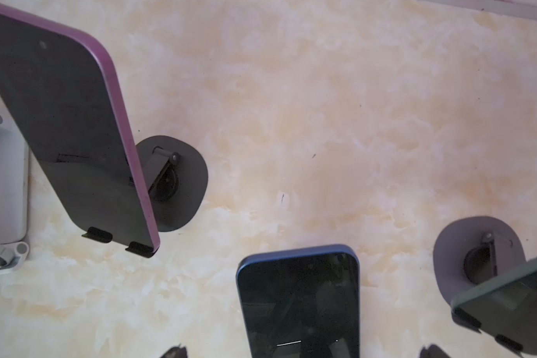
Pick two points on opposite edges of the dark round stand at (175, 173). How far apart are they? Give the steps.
Physical size ≈ 8.1 cm
Edges: (166, 136), (188, 222)
Apparent size = √((188 − 166)² + (222 − 136)²) = 89 px
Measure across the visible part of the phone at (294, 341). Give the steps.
Physical size ≈ 7.1 cm
Edges: (250, 347), (358, 333)
Apparent size = √((358 − 250)² + (347 − 333)²) = 109 px
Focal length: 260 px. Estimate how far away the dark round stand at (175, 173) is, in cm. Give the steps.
Depth = focal length × physical size ÷ apparent size = 260 × 8.1 ÷ 89 = 23.7 cm
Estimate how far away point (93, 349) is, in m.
0.232
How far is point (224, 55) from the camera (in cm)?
26.1
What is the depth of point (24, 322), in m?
0.235
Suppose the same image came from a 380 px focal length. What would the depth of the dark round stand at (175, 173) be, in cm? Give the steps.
Depth = focal length × physical size ÷ apparent size = 380 × 8.1 ÷ 89 = 34.6 cm
